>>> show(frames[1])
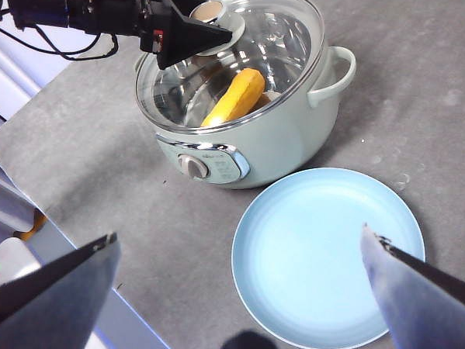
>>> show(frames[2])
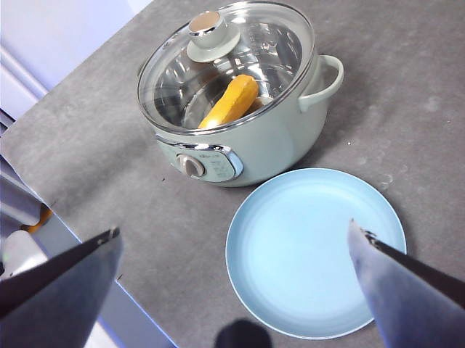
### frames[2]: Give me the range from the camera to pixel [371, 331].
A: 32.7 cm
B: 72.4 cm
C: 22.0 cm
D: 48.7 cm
A

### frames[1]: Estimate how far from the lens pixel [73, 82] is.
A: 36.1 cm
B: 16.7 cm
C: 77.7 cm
C

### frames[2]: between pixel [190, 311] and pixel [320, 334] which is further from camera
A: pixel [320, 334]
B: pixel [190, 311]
B

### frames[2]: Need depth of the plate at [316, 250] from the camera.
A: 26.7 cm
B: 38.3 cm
B

